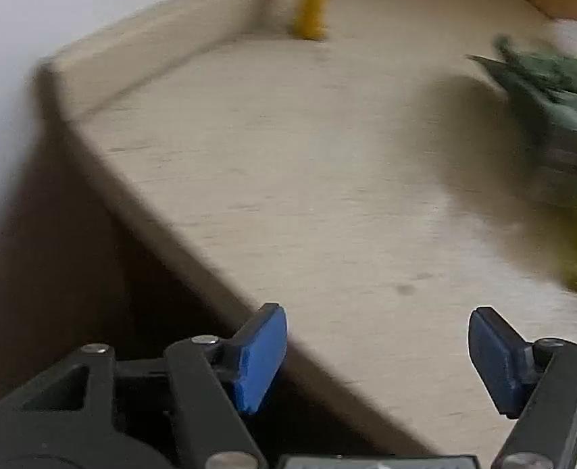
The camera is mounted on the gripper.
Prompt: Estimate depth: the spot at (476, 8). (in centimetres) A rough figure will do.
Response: 40

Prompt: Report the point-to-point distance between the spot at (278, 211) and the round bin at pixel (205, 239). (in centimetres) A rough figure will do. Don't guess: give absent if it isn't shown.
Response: absent

